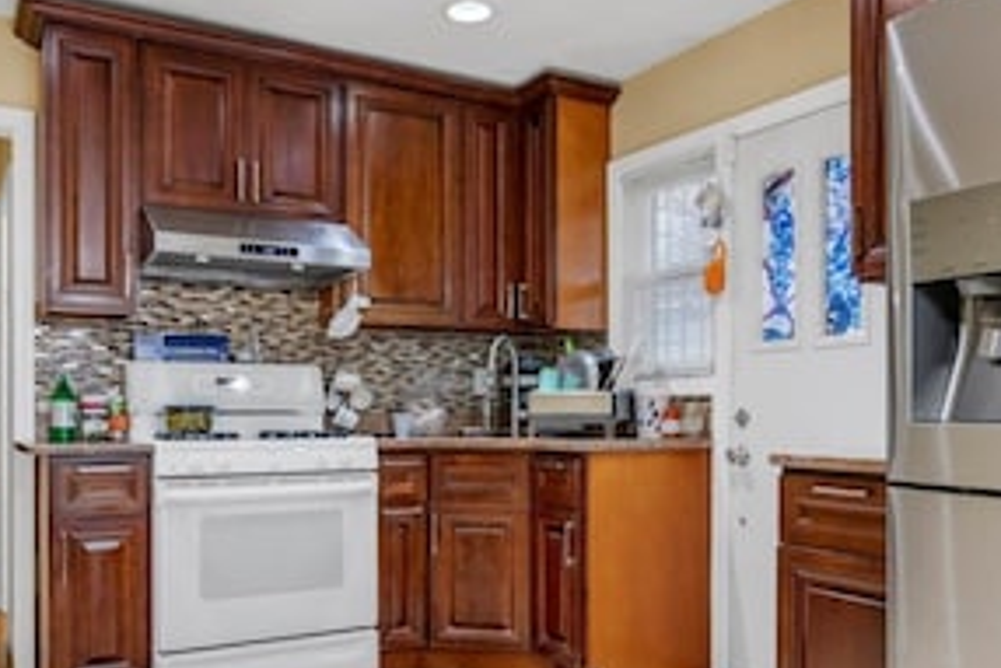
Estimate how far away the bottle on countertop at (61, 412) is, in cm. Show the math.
Edge pixels: (63, 373), (63, 443)
Real span: about 24.6 cm
Apparent span = 443 - 373 = 70 px
Focal length: about 1050 px
Depth = focal length * real span / apparent span = 1050 * 24.6 / 70 = 369.0 cm
